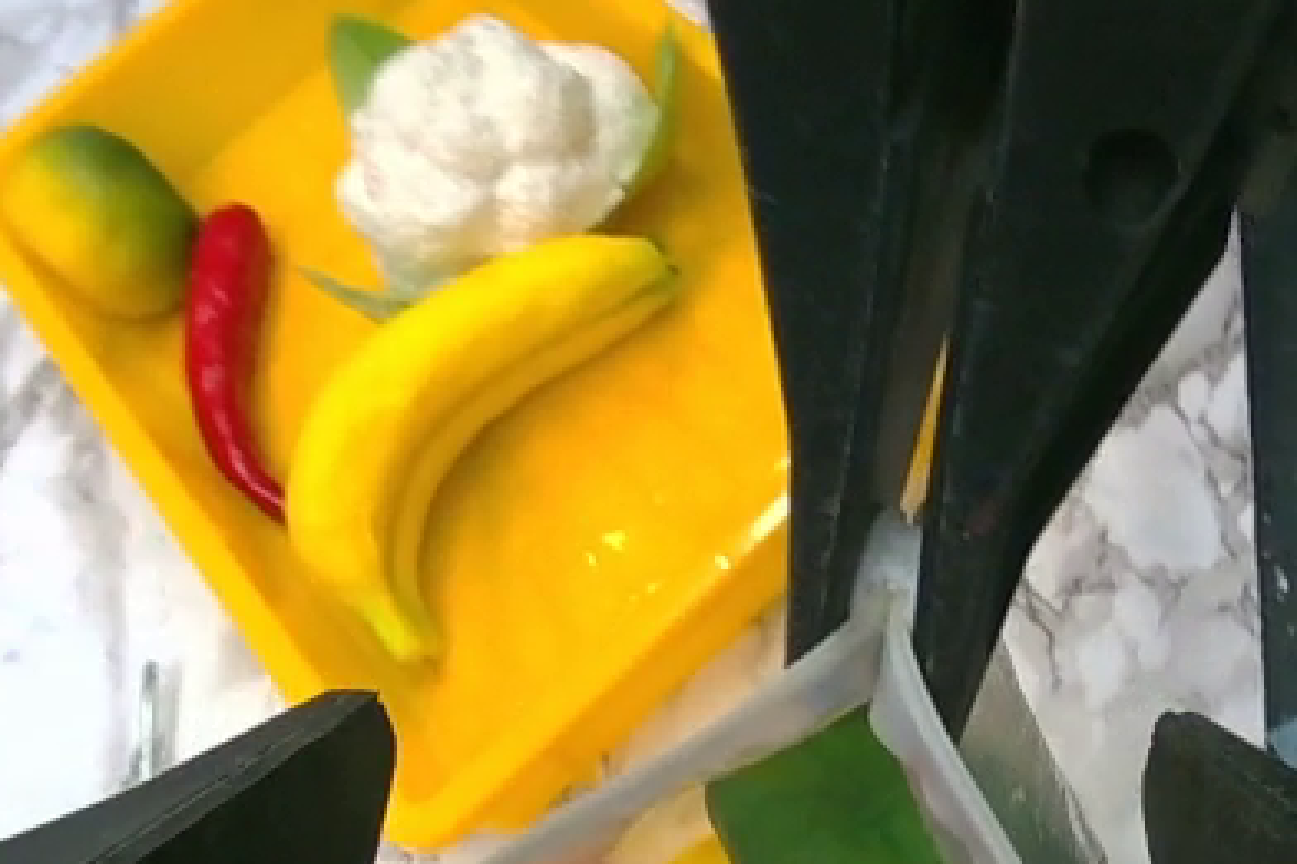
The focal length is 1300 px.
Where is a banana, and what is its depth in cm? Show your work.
Position in the image: (494, 336)
Endpoints: (332, 592), (566, 239)
Size in pixels = sqrt((566 - 332)**2 + (592 - 239)**2) = 424 px
Physical size ~ 13.8 cm
Depth = focal length * physical size / size in pixels = 1300 * 13.8 / 424 = 42.3 cm
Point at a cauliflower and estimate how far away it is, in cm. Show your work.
Position in the image: (504, 140)
Endpoints: (339, 192), (641, 83)
Size in pixels = sqrt((641 - 339)**2 + (192 - 83)**2) = 321 px
Physical size ~ 11.2 cm
Depth = focal length * physical size / size in pixels = 1300 * 11.2 / 321 = 45.4 cm
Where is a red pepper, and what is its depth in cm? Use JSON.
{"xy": [229, 256], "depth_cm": 50.4}
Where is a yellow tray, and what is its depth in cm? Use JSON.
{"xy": [607, 544], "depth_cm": 44.8}
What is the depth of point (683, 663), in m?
0.404
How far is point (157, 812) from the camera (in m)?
0.105
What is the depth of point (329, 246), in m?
0.530
